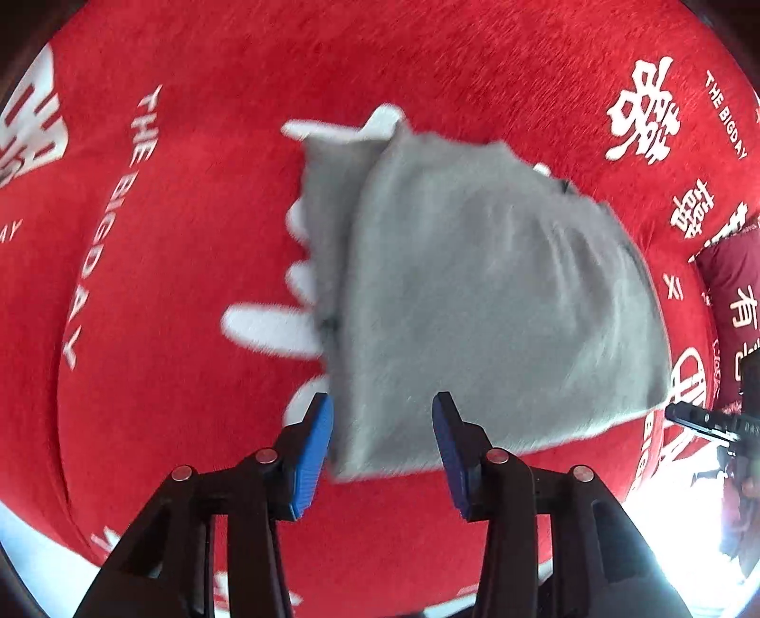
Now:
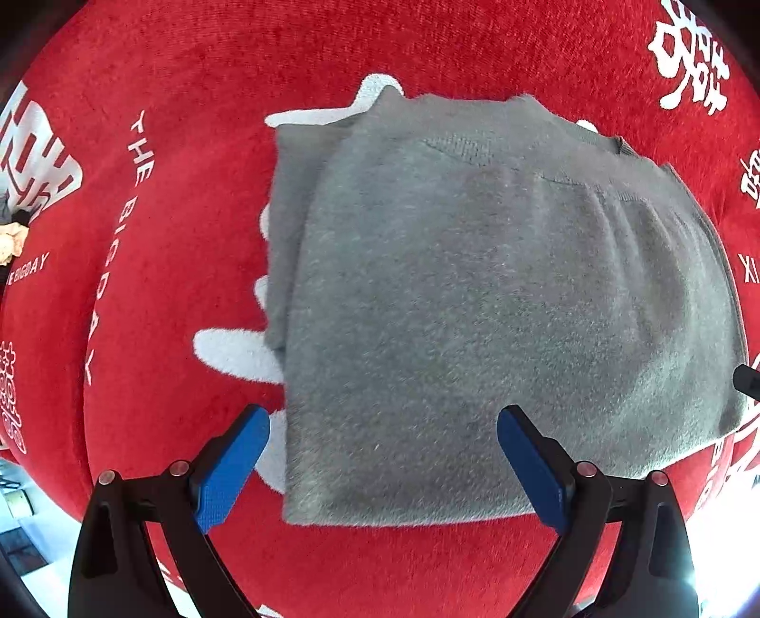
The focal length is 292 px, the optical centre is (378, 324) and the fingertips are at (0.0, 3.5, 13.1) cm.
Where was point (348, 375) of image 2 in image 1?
[388, 344]
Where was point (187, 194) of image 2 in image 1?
[203, 179]
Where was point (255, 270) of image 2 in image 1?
[287, 256]
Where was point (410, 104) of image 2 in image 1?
[421, 139]
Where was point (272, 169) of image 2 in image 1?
[300, 172]
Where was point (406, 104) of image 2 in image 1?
[419, 139]
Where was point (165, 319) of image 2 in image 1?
[186, 297]
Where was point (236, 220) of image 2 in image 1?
[261, 210]
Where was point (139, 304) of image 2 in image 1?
[145, 279]
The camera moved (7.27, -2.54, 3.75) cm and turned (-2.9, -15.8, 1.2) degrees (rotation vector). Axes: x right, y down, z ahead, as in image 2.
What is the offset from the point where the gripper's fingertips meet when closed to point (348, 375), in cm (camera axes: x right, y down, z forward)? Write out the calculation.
Match in image 1: (388, 344)
Lens distortion: small
Corrected for the turn = (388, 344) rotated by (2.9, 15.8, -1.2) degrees = (472, 329)
Parallax in x = 472 - 348 = 124 px
Pixels from centre = 472 - 378 = 94 px
Depth = (focal length * move right - pixels from centre * move ahead) / parallax = (292 * 7.27 - 94 * 3.75) / 124 = (2122.84 - 352.5) / 124 = 1770.34 / 124 = 14.3 cm
Right of the camera = (x - centre x) * depth / focal length = (348 - 378) * 14.3 / 292 = -1.5 cm
Down from the camera = (y - centre y) * depth / focal length = (375 - 324) * 14.3 / 292 = 2.5 cm
From the fingertips = (right, down, depth) - fingertips = (-1.5, 2.5, 14.3) - (0.0, 3.5, 13.1) = (-1.5, -1.0, 1.2) cm
Between the fingers? maybe
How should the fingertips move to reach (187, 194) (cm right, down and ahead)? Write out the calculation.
Match in image 1: (203, 179)
Lens distortion: too large to triangulate
Estimated depth ~ 20.8 cm
Right of the camera ~ -17.7 cm
Down from the camera ~ -12.0 cm
From the fingertips = (right, down, depth) - fingertips = (-17.7, -12.0, 20.8) - (0.0, 3.5, 13.1) = (-17.7, -15.5, 7.7) cm
Between the fingers? no
